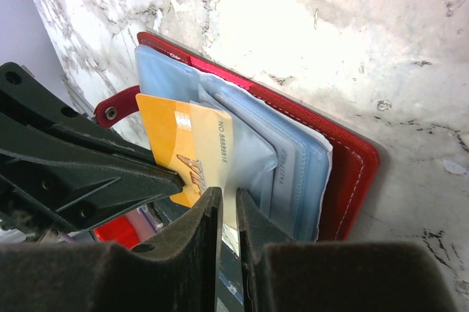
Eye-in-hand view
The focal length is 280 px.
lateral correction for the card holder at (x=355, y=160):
Right by 42 millimeters.
